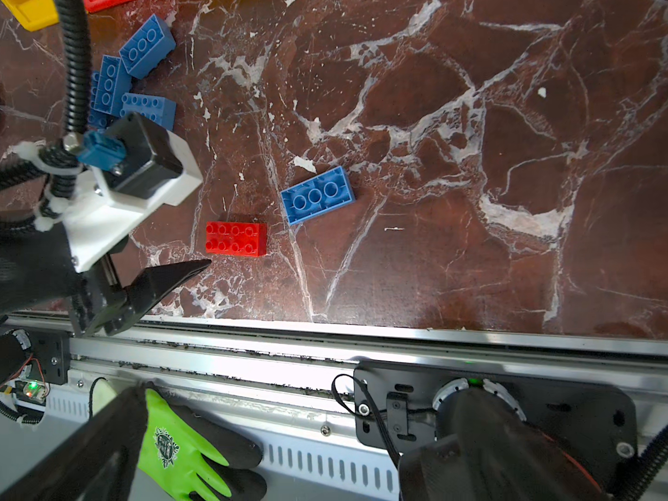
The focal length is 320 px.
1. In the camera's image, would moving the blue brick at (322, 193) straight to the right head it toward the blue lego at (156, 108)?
no
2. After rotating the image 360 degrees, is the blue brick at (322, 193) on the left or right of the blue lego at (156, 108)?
right
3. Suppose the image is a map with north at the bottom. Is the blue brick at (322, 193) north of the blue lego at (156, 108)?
yes
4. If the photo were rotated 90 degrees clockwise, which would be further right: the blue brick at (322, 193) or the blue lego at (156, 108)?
the blue lego
